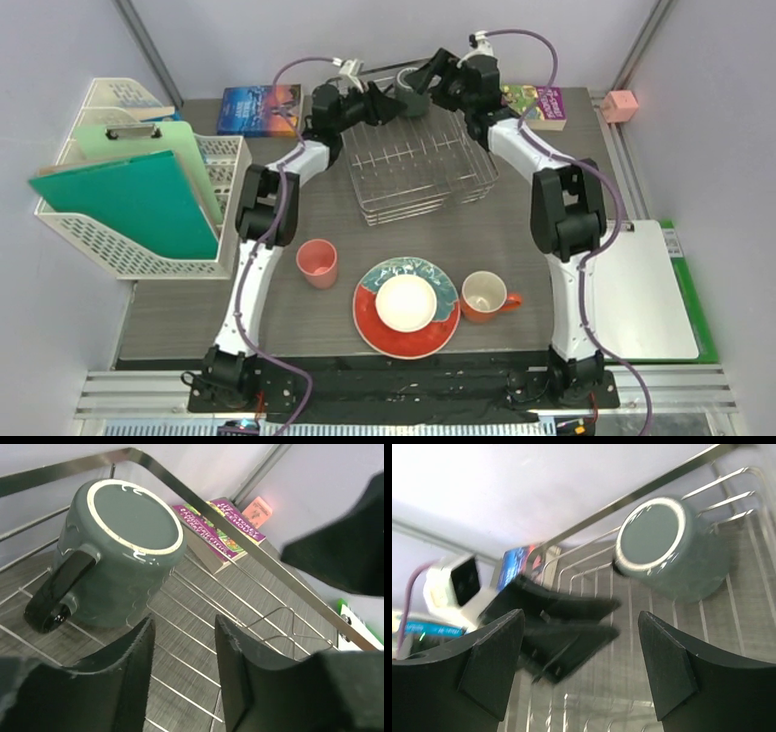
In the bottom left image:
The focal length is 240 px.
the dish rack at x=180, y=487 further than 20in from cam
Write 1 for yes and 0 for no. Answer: 0
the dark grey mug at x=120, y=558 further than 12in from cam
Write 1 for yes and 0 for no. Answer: 0
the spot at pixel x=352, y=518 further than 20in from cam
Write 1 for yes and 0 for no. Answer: 0
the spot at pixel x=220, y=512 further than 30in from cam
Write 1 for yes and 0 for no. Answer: 0
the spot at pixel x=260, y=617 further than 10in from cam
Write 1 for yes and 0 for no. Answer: 1
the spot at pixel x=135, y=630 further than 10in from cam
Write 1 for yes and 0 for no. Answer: 0
